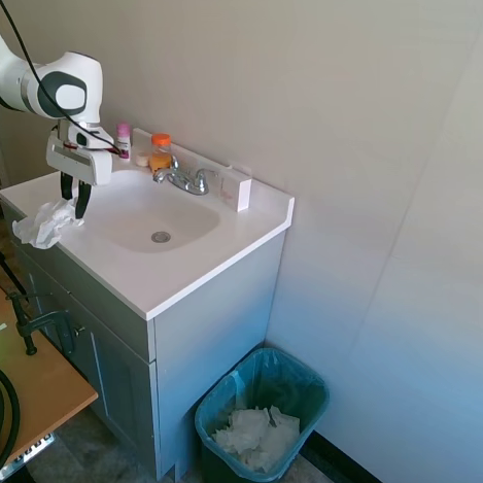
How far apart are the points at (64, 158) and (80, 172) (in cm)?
6.7
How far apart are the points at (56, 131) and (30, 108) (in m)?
0.17
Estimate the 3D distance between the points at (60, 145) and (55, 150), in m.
0.02
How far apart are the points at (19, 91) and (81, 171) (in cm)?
19.6
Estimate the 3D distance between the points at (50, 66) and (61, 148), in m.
0.20
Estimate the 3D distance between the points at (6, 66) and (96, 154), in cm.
22.9
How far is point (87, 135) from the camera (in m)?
0.83
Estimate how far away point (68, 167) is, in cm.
90.6
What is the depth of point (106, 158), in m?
0.85
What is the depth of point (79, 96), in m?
0.79
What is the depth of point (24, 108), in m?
0.79
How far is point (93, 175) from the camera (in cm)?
85.3
